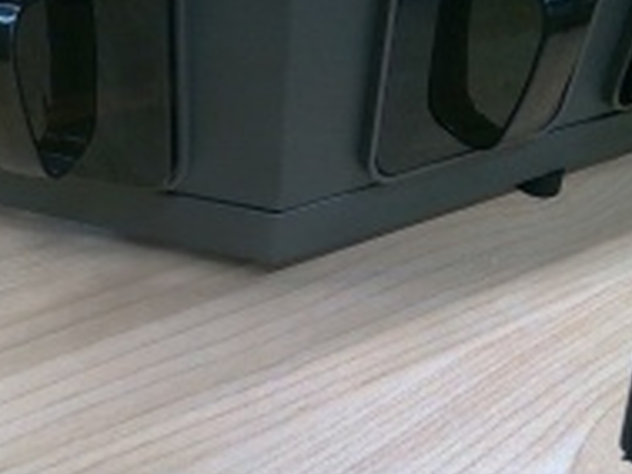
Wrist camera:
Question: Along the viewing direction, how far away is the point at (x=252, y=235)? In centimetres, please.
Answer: About 23.6 cm.

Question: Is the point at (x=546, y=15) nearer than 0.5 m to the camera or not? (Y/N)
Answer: Y.

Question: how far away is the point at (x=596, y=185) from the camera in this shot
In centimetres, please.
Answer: I'd estimate 31.3 cm.

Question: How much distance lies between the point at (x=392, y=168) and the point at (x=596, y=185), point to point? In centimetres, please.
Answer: Close to 11.3 cm.

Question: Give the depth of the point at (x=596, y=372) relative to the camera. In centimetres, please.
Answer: Approximately 22.6 cm.

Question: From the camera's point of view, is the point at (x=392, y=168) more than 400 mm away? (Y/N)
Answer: N.

